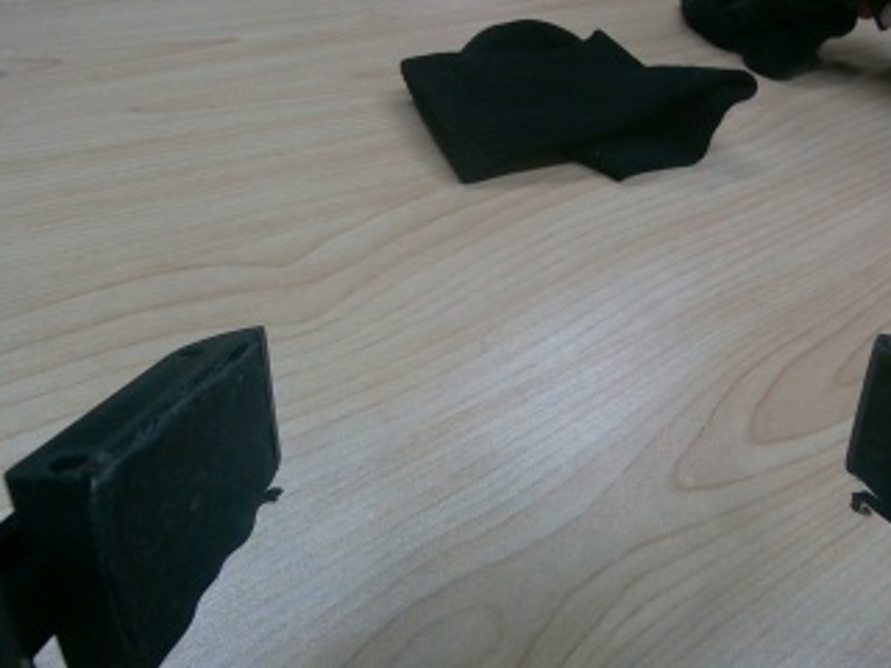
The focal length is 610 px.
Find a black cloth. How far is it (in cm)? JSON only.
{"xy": [544, 98], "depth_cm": 24.2}
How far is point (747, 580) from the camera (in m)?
0.133
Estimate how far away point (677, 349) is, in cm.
17.9
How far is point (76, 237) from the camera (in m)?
0.182
